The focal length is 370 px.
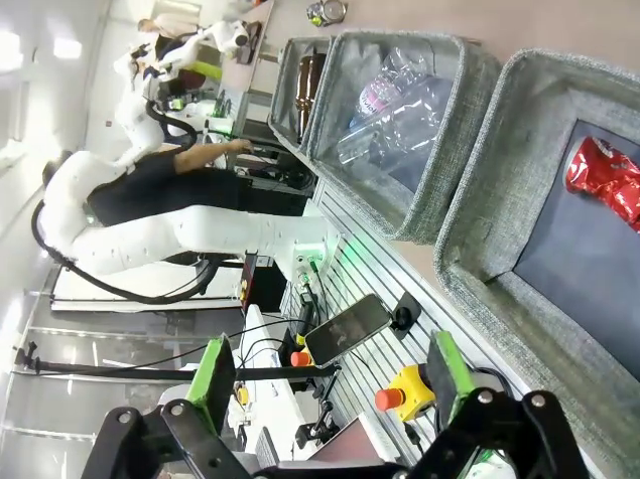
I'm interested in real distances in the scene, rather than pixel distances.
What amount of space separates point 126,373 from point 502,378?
600 millimetres

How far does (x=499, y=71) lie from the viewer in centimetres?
31.2

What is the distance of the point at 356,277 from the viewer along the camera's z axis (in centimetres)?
84.3

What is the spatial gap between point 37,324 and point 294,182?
311.3 centimetres

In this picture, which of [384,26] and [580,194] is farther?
[384,26]

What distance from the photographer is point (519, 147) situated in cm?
30.2

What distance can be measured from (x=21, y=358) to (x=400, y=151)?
676 millimetres

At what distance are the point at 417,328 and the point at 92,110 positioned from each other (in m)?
5.114

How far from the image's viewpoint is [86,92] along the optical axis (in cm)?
370.7

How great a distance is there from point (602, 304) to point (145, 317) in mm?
4120

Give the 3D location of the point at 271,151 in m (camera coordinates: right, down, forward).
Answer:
(-0.336, -0.614, 2.473)

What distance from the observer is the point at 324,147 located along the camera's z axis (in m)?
0.592

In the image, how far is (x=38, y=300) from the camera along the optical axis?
3.163 m

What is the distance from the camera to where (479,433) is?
0.086 meters

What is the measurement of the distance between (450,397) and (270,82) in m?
2.625

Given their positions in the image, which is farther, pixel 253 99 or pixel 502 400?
pixel 253 99

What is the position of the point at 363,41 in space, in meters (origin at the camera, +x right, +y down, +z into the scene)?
(0.066, -0.301, 0.496)

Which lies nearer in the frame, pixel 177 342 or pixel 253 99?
pixel 253 99

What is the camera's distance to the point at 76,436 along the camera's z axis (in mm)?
2269

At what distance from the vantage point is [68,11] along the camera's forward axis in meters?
2.467

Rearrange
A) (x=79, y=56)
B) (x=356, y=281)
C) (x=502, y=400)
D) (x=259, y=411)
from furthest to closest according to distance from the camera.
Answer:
(x=79, y=56) > (x=259, y=411) > (x=356, y=281) > (x=502, y=400)

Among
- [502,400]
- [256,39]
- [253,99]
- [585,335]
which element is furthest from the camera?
[253,99]

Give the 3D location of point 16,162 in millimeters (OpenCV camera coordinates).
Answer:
(-2781, -724, 2456)
